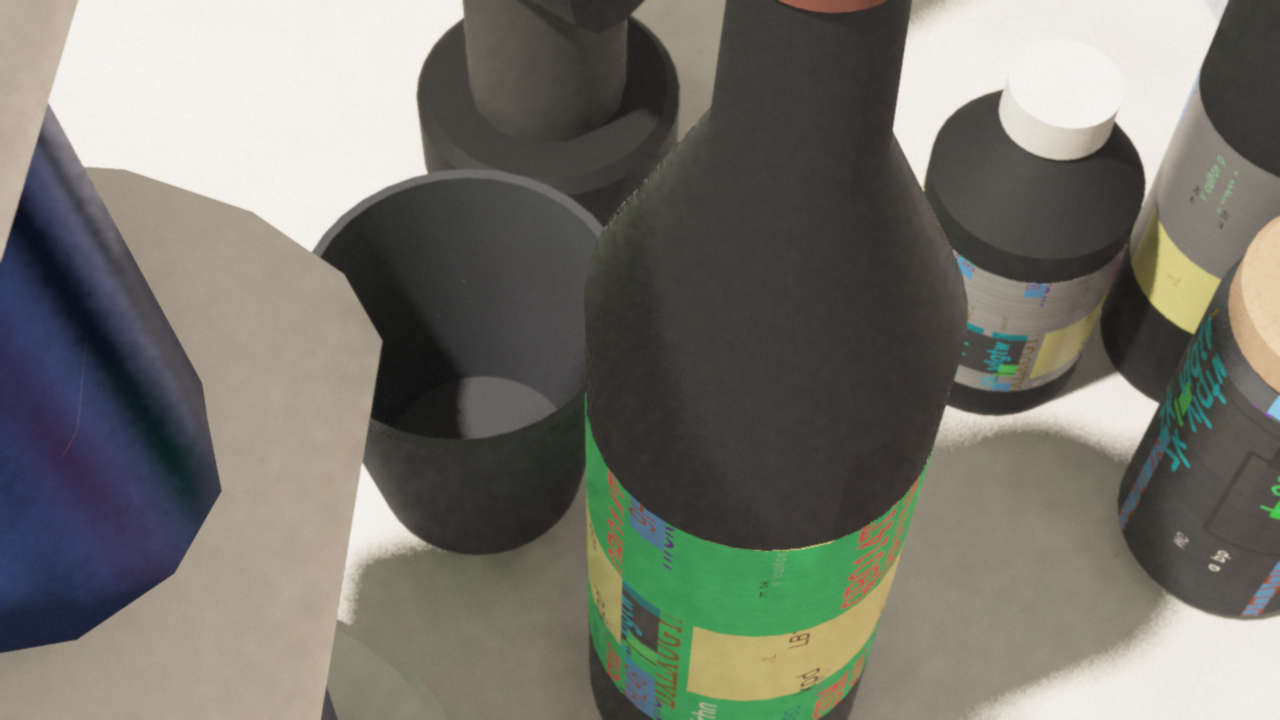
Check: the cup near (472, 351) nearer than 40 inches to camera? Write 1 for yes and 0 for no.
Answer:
1
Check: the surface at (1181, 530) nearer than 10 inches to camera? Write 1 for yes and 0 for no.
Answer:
0
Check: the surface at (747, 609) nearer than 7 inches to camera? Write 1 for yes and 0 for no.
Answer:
0
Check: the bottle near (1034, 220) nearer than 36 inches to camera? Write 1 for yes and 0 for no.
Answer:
1
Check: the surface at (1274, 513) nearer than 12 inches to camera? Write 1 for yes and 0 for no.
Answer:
0
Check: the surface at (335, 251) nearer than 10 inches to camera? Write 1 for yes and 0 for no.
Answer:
0
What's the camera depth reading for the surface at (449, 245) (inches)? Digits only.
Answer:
20.7
